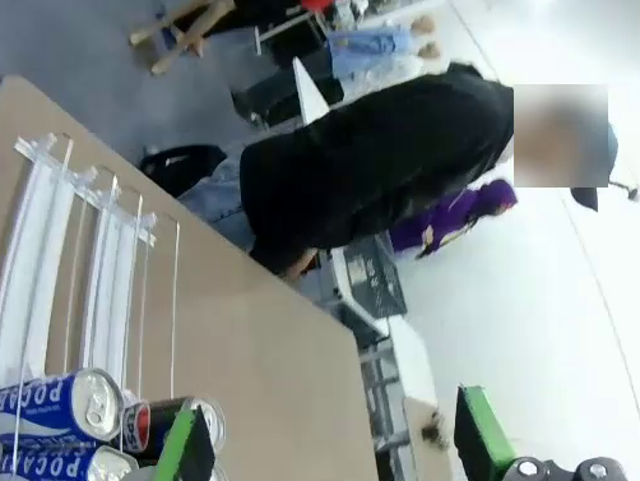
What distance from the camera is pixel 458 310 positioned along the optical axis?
4958 millimetres

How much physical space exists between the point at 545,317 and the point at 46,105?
4.945 m

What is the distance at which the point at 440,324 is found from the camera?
4977 mm

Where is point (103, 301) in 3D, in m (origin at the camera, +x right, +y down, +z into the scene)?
(-0.252, 0.068, 0.494)

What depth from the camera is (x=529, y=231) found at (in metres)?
4.966

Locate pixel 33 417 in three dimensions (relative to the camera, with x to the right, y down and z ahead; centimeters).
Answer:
(-20.8, 12.4, 27.1)

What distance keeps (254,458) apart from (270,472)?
0.180ft

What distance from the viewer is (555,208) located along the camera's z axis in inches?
193.50

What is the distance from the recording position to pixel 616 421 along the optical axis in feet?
11.988

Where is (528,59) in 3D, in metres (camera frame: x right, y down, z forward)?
(2.792, -2.494, 5.499)

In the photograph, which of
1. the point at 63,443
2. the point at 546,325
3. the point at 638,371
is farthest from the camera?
the point at 546,325

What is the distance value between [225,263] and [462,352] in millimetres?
4438

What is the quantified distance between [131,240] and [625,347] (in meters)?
4.862

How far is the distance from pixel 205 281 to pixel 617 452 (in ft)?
15.102

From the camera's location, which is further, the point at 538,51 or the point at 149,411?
the point at 538,51

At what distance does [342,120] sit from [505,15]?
6352mm

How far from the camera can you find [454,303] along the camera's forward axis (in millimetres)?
5024

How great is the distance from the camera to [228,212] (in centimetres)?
99.2

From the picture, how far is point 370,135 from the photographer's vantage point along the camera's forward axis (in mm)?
916

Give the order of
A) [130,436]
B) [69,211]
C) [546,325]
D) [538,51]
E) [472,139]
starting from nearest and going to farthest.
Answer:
[130,436]
[69,211]
[472,139]
[546,325]
[538,51]

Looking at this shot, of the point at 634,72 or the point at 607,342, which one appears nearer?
the point at 607,342

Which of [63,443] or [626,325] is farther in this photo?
[626,325]

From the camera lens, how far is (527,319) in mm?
4567
